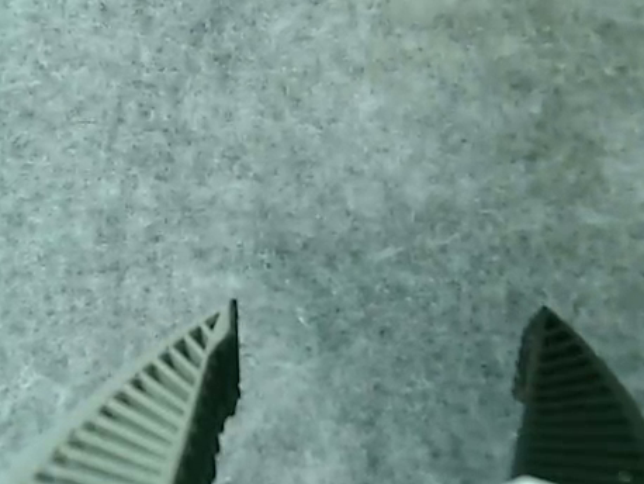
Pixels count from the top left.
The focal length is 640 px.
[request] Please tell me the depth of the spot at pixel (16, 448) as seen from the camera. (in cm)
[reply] 13 cm
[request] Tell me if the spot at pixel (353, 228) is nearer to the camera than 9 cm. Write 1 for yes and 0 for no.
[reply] 0
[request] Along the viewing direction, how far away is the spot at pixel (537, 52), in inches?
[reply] 5 in
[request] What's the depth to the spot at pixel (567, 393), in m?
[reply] 0.10 m
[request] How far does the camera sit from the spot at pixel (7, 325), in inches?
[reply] 5 in
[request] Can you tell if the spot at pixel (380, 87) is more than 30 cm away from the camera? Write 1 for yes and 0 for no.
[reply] 0
